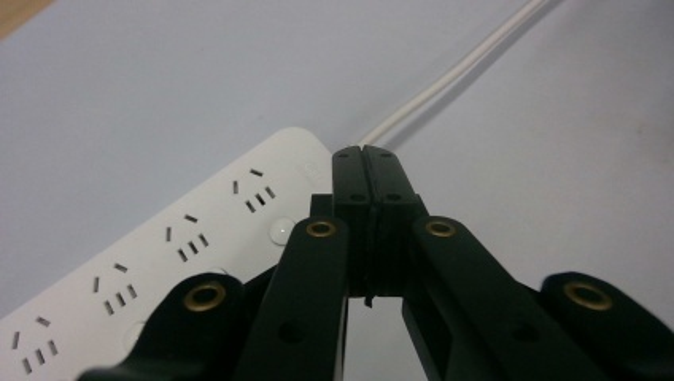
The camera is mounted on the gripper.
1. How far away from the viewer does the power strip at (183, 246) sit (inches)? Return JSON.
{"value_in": 7.1}
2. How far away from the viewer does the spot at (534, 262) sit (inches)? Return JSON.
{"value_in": 7.9}
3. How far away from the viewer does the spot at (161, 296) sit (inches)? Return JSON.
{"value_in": 6.8}
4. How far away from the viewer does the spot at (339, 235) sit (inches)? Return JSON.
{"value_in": 2.9}
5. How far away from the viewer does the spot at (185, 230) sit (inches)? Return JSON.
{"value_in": 7.2}
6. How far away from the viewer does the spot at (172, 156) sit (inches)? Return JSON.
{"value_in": 9.3}
